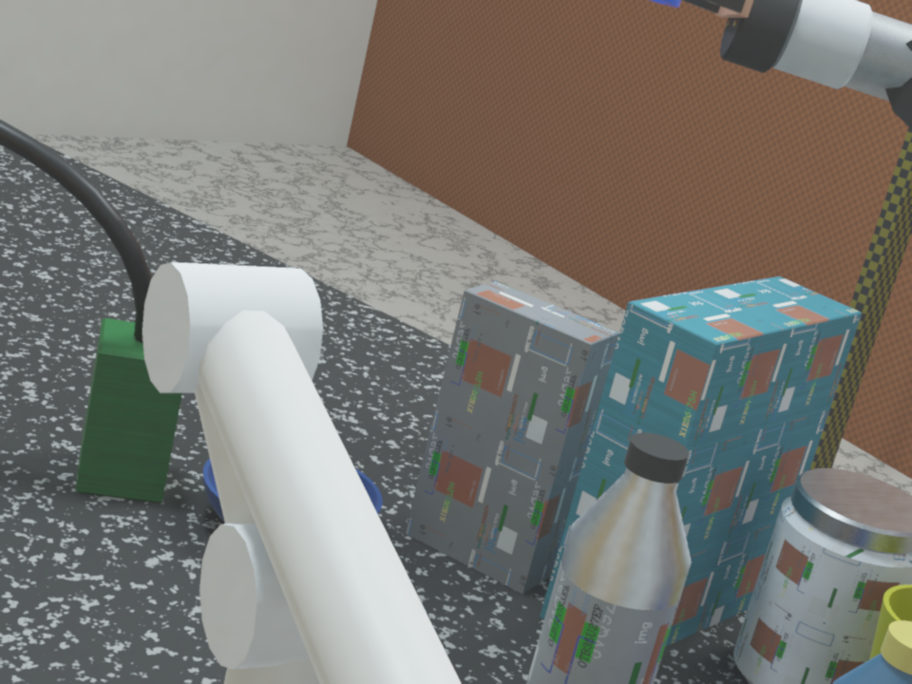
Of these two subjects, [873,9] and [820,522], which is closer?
[820,522]

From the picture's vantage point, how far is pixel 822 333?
3.321 feet

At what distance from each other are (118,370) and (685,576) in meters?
0.379

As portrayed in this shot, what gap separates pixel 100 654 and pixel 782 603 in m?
0.392

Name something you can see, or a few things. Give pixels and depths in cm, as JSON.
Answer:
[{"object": "bottle", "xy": [619, 576], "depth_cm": 81.7}]

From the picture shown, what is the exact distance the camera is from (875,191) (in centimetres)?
365.1

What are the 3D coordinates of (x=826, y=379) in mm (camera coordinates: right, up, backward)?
(233, -24, -1044)

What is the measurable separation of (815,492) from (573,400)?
0.152 m

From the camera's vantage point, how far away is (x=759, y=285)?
104.7cm

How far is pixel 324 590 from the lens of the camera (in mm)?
566

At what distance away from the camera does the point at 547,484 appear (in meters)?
1.022

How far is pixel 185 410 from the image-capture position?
1.189 m

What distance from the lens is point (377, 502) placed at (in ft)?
3.444

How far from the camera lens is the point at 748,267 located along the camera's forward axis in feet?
12.933

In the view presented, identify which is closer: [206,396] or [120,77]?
[206,396]

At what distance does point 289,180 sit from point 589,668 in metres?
3.925

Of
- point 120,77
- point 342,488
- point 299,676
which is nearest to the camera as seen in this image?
point 342,488

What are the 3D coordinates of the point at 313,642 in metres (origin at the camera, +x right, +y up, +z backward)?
(-0.048, -0.101, -0.561)
